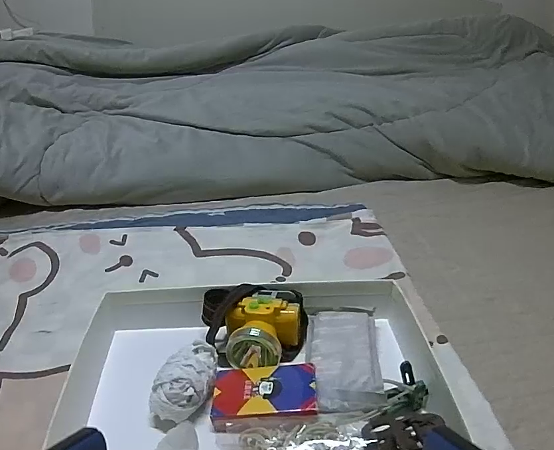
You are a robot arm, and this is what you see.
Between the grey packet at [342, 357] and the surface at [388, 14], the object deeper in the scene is the surface at [388, 14].
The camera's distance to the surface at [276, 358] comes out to 43.9cm.
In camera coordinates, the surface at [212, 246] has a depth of 66.2cm.
